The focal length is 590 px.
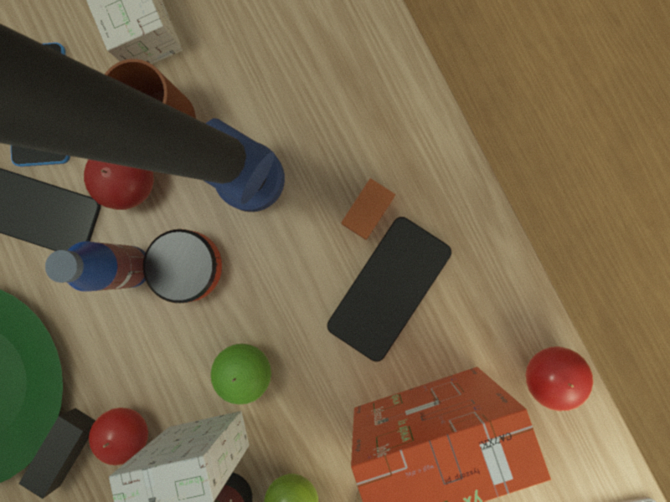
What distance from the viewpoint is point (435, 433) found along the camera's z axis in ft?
1.616

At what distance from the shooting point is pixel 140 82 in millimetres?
662

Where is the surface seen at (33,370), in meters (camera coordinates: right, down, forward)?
(-0.356, 0.141, 0.697)

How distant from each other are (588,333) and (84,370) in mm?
1155

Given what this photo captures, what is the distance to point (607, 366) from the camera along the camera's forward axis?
1.411 meters

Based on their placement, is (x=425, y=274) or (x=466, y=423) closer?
(x=466, y=423)

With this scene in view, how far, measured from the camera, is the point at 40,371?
0.694 meters

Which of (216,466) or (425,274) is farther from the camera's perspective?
(425,274)

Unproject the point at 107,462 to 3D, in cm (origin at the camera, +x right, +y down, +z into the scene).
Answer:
(-25.0, 23.3, 64.9)

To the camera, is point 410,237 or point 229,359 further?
point 410,237

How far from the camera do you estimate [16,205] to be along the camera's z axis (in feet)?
2.311

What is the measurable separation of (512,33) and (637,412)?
3.155ft

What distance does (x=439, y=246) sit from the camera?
68.0cm

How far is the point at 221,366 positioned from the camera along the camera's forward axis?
639 mm

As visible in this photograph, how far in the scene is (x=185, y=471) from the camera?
1.726ft

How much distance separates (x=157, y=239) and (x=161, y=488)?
0.270m

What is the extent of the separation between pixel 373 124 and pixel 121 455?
0.469 meters
